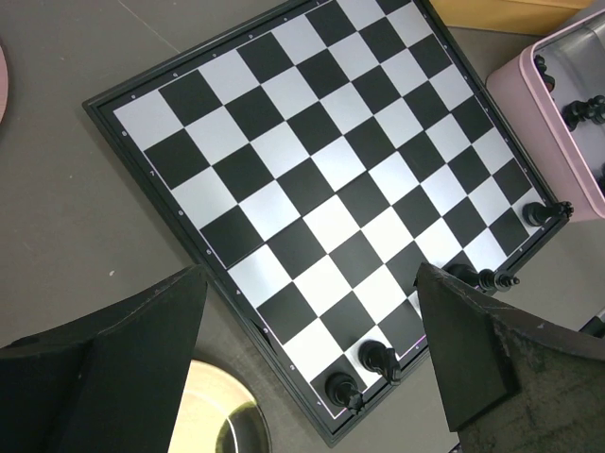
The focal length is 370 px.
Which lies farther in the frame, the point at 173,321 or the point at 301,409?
the point at 301,409

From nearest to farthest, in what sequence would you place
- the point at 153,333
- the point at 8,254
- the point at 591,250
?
1. the point at 153,333
2. the point at 8,254
3. the point at 591,250

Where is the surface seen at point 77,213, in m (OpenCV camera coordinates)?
(-0.171, -0.010, 0.272)

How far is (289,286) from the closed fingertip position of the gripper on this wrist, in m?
0.141

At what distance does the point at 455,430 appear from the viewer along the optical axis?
0.110 metres

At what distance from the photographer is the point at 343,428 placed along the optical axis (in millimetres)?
284

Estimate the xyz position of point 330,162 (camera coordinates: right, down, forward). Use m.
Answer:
(0.019, -0.053, 0.307)

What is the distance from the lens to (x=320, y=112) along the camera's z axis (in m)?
0.311

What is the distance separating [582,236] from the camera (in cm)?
39.8

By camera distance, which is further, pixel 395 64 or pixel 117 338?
pixel 395 64

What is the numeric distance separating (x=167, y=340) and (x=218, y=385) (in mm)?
182

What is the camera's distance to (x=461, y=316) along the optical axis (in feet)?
0.340

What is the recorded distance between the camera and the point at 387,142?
12.74 inches

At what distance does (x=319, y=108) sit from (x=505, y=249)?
216 mm

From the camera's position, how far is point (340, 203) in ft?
1.002

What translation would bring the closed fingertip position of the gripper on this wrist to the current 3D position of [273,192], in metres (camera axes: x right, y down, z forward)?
(-0.028, -0.046, 0.143)

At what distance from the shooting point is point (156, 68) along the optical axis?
280 mm

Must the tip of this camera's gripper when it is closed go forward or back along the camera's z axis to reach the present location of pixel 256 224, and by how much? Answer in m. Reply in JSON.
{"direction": "forward", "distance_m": 0.137}

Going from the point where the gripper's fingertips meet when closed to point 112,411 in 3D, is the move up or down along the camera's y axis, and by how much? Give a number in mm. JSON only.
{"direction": "down", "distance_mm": 22}

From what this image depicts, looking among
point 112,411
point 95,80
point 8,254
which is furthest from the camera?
point 95,80

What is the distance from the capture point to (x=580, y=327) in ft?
1.258

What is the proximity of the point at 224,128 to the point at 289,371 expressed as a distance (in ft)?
0.635

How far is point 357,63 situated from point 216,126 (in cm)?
13.8

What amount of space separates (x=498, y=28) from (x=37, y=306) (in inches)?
19.75

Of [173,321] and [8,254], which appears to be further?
[8,254]

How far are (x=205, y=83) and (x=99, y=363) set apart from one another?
257 mm

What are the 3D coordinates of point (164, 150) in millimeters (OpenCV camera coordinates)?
(-107, -57, 275)
